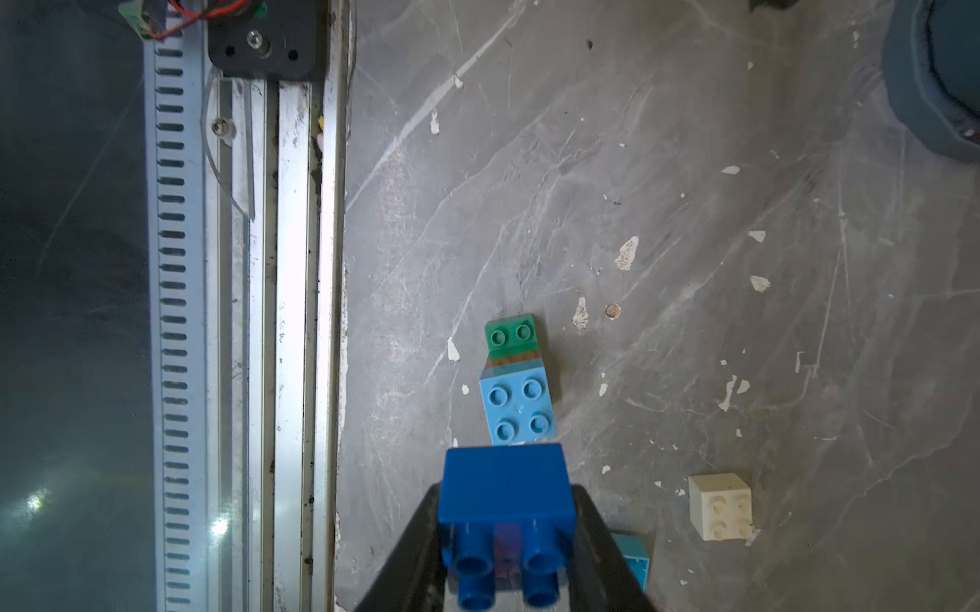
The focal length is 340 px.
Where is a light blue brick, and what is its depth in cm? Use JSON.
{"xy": [517, 408], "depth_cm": 17.1}
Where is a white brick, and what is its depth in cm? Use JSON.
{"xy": [719, 506], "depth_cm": 22.4}
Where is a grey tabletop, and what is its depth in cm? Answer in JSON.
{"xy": [689, 158], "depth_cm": 22.5}
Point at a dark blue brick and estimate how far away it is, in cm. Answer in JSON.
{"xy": [504, 487], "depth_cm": 8.0}
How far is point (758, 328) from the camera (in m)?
0.233
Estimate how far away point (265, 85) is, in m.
0.228
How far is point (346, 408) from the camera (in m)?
0.247
